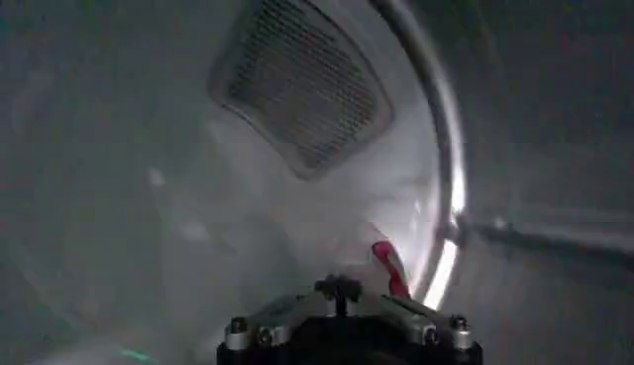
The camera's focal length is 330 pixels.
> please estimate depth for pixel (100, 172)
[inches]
14.8
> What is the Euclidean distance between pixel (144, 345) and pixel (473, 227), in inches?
17.6
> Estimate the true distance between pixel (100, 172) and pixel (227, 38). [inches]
8.6
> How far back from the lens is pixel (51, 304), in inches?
14.5
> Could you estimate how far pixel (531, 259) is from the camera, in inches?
14.8
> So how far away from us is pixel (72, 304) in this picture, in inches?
14.8
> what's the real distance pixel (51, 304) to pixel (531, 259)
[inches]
21.7
